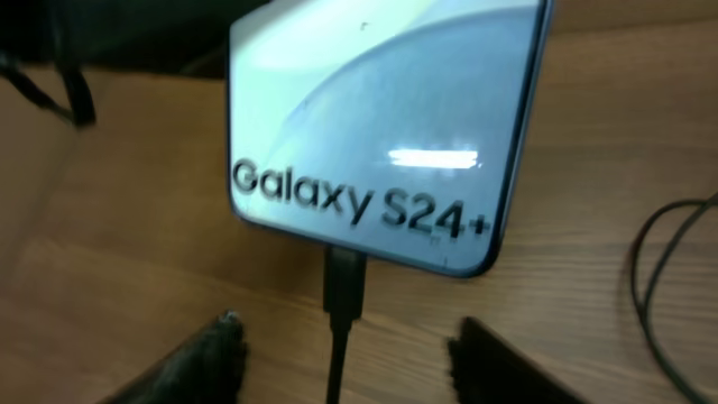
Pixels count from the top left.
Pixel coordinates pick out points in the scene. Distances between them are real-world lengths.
**Question:** Compute the norm of the vector from pixel <227, 334> to pixel <193, 235>.
**Answer:** 50.8 centimeters

**Question:** distance camera pixel <43, 182>
**Answer:** 71.9 centimeters

**Question:** Please identify which of pixel <269, 19> and pixel <193, 235> is nearest the camera.
**Answer:** Pixel <269, 19>

**Question:** Is pixel <22, 385> nearer to the camera than pixel <227, 334>, or the other way round?
**Answer:** Pixel <227, 334>

**Question:** Length of the straight line joining pixel <436, 251> and pixel <269, 19>?
**Answer:** 6.8 centimeters

**Question:** How far off is pixel <261, 70> from whoever took this picture?
**Answer:** 9.1 centimeters

**Question:** If I drew a straight line from pixel <261, 70> to pixel <22, 385>, how long would it be?
**Answer:** 73.8 centimeters

**Question:** please estimate depth for pixel <436, 251>
**Answer:** 8.3 centimeters

